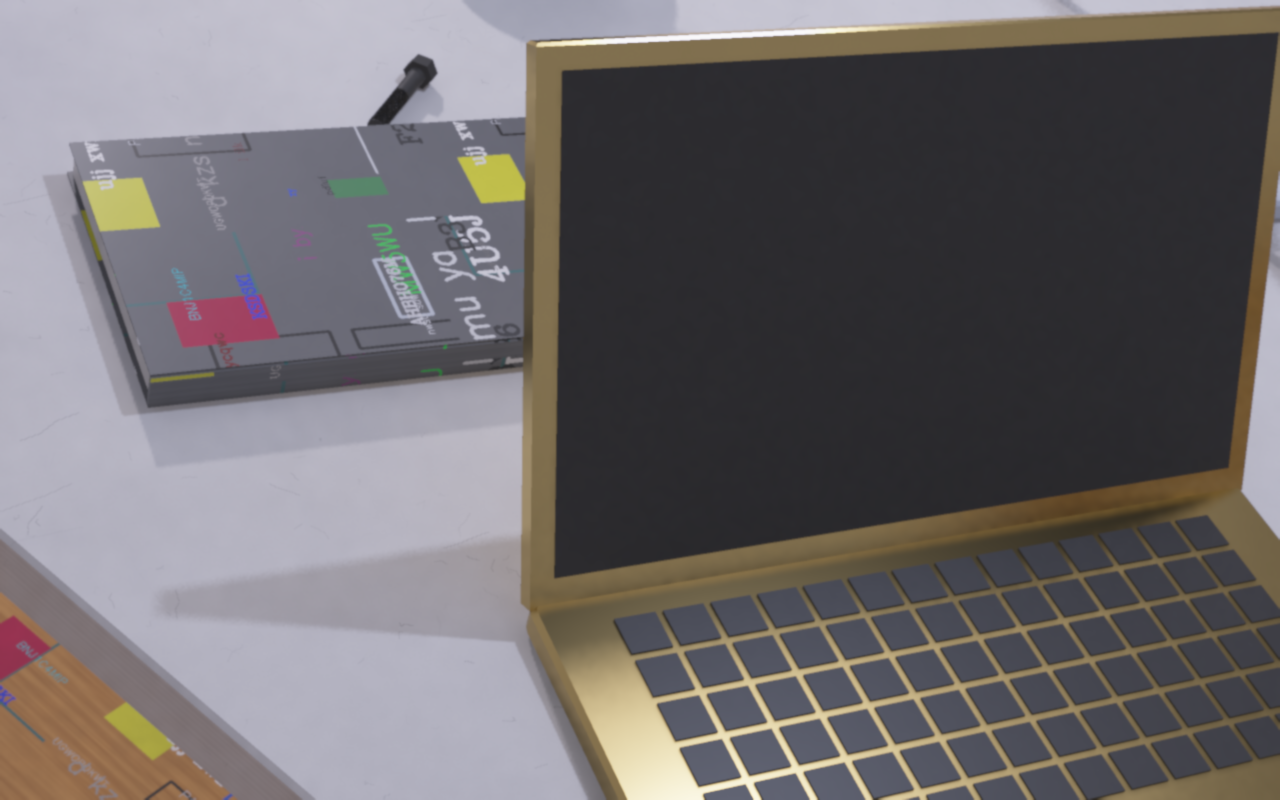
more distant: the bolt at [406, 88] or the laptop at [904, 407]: the bolt
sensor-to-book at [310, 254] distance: 85.5 cm
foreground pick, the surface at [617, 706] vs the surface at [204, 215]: the surface at [617, 706]
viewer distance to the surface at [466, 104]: 98.0 cm
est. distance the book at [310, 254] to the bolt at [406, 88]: 13.7 cm
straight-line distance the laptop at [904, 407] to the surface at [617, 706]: 16.1 cm
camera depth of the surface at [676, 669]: 74.2 cm
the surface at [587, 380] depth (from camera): 73.3 cm
